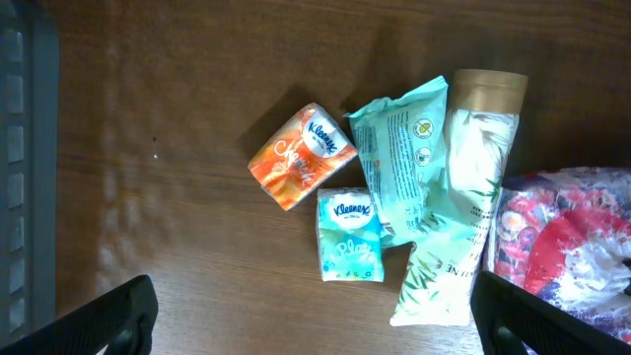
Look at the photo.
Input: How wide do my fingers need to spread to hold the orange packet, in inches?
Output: about 2.0 in
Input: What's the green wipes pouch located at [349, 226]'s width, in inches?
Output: about 2.0 in
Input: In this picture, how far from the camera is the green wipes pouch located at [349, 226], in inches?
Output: about 10.0 in
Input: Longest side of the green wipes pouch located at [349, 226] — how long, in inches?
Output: about 3.0 in
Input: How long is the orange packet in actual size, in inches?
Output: about 3.0 in
